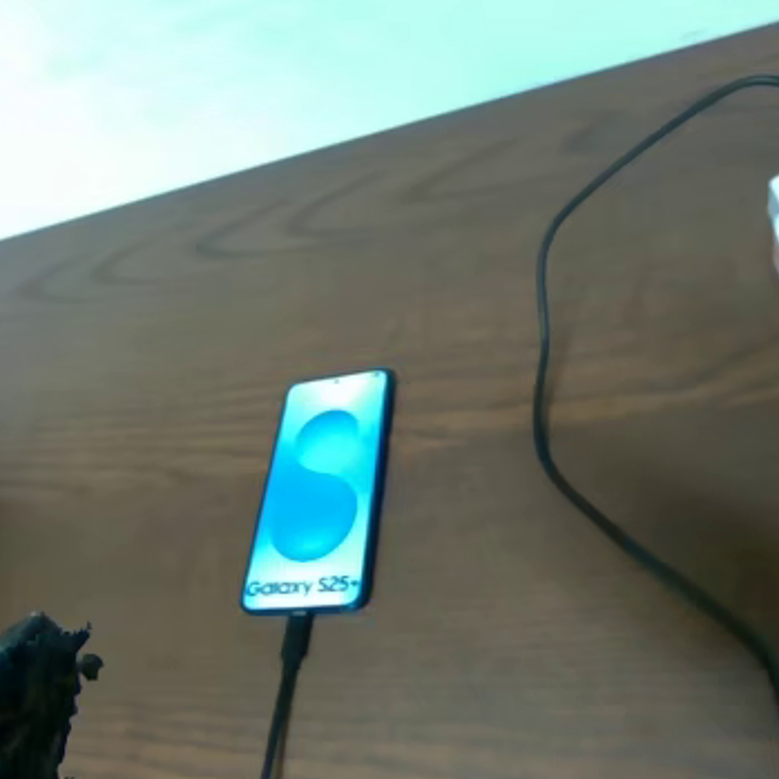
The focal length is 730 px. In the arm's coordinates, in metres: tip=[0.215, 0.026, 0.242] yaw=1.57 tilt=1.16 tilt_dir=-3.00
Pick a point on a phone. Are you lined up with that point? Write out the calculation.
Phone: pixel (318, 518)
Where the gripper would land if lowered vertically: below the picture
Gap right in the picture ≈ -0.130 m
Gap up in the picture ≈ 0.179 m
Picture right, in the arm's axes = (cos(yaw), sin(yaw)) = (cos(1.57), sin(1.57)) = (0.001, 1.000)
Picture up, in the arm's axes = (-sin(yaw), cos(yaw)) = (-1.000, 0.001)
Move = gap right × picture right + gap up × picture up = -0.130 × (0.001, 1.000) + 0.179 × (-1.000, 0.001) = (-0.179, -0.130) m
Goal = tip + move = (0.215, 0.026) + (-0.179, -0.130) = (0.036, -0.104) m
Distance to move = √((-0.179)² + (-0.130)²) = 0.221 m
Lined up (within 0.02 m)? 0.221 ≥ 0.02, so no
